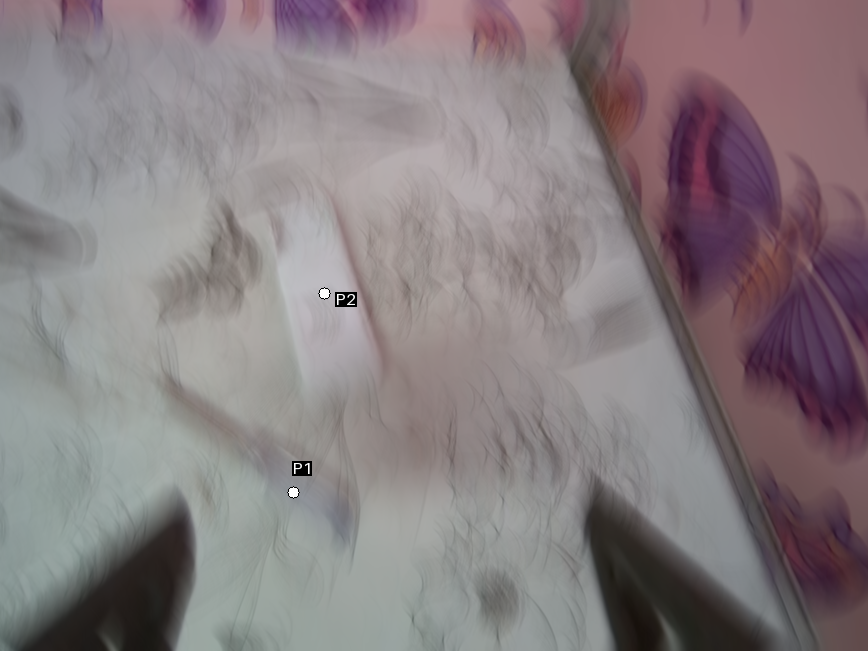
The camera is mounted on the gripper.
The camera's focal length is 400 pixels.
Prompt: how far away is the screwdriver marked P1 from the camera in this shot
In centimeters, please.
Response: approx. 23.2 cm

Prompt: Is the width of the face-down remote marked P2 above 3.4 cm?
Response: yes

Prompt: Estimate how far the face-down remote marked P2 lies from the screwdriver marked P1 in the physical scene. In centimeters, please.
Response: approx. 12.4 cm

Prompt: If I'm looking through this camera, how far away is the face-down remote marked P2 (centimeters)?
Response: approx. 29.3 cm

